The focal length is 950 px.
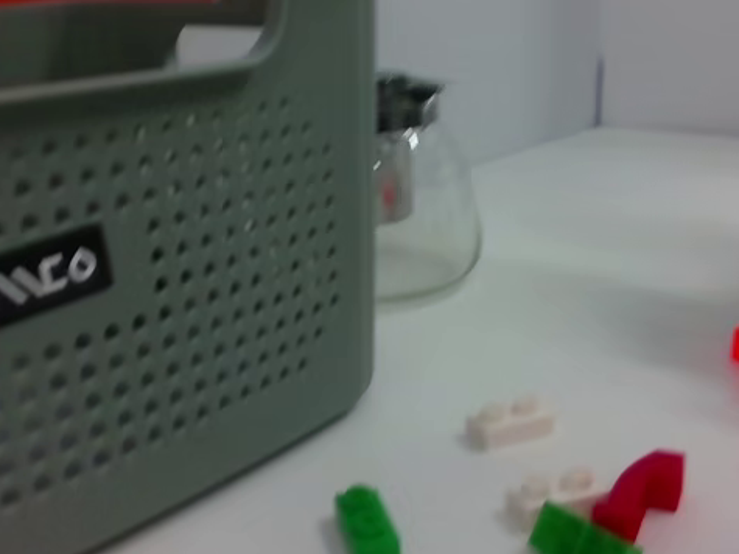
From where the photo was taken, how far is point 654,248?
2.036ft

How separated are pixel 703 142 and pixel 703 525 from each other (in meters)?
0.64

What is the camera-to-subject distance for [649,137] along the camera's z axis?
37.08 inches

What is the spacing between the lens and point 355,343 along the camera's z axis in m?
0.39

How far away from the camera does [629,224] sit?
0.67 metres

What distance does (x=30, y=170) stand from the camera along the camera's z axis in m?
0.26

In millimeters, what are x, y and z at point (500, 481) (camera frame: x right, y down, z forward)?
(49, 77, 362)

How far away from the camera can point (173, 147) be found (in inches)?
11.78

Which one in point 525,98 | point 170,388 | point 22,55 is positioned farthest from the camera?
point 525,98

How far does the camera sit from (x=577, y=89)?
97.1cm

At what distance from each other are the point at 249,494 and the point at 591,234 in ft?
1.23

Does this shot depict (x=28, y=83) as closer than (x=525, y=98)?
Yes

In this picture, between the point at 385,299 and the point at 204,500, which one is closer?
the point at 204,500

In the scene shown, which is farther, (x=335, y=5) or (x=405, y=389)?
(x=405, y=389)

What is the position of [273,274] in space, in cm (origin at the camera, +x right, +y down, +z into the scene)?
(-3.6, -0.1, 34.9)

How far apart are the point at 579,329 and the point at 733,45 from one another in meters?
0.53

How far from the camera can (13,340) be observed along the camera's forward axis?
27.2 centimetres

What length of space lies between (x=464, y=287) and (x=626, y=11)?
0.52 m

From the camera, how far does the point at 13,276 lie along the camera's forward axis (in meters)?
0.27

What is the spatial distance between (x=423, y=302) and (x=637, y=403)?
0.499 feet

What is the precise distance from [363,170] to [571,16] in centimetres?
63.4

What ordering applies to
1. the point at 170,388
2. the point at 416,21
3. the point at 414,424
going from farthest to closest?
1. the point at 416,21
2. the point at 414,424
3. the point at 170,388

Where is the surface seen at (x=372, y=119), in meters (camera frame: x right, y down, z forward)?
(0.001, -0.063, 0.376)
